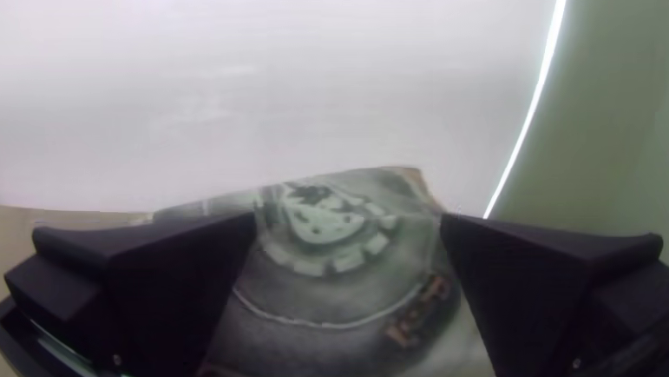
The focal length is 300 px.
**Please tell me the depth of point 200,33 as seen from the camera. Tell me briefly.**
Approximately 31 centimetres.

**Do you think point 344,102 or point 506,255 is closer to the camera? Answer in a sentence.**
The nearer one is point 506,255.

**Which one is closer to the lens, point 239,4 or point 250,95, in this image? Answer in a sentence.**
Point 239,4 is closest.

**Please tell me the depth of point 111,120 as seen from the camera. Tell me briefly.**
Estimated at 35 centimetres.

